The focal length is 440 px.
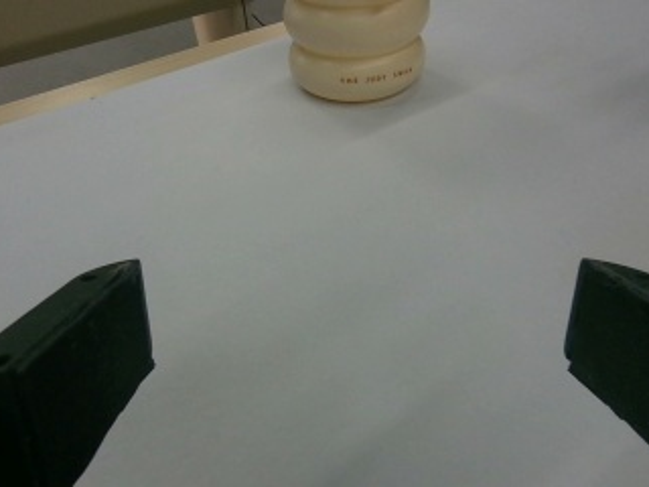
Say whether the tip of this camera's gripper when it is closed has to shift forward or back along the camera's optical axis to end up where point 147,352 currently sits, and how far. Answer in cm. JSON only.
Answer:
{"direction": "back", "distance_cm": 2.7}

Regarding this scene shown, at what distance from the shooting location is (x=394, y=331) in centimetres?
18.8

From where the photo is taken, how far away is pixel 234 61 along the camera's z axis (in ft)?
1.296

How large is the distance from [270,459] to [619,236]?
19.5cm

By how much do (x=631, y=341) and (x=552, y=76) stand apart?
327mm

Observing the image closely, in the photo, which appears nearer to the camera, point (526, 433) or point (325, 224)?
point (526, 433)

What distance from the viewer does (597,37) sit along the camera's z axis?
1.271ft

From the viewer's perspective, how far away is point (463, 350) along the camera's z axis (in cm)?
18.0

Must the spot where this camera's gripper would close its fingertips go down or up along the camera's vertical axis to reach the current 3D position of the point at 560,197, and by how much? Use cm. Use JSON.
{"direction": "up", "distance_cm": 3.3}

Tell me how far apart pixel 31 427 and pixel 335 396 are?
0.407 feet

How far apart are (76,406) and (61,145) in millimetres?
302

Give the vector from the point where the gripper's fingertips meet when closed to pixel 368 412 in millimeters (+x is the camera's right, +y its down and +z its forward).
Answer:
(7, 56, 50)

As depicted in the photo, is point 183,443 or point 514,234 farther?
point 514,234

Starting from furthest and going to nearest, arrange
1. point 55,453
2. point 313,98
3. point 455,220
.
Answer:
point 313,98, point 455,220, point 55,453

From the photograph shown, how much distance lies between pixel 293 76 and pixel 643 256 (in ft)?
0.919

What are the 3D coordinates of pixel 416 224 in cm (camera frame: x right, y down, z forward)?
(4.9, -1.0, 23.3)

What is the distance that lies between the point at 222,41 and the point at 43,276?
0.357 metres

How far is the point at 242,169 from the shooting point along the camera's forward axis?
0.278m

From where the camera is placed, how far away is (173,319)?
19.9 cm

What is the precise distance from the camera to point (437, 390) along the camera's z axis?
168 mm

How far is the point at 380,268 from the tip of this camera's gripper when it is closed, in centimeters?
10.1

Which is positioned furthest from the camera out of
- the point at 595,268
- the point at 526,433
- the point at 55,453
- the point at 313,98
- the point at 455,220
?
the point at 313,98

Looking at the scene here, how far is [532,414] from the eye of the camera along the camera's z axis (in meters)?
0.160

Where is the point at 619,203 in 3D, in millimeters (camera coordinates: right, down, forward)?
(158, -21, 235)

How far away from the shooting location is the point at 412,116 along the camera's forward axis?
31.0 centimetres

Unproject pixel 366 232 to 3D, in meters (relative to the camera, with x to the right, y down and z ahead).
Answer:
(0.022, -0.006, 0.231)
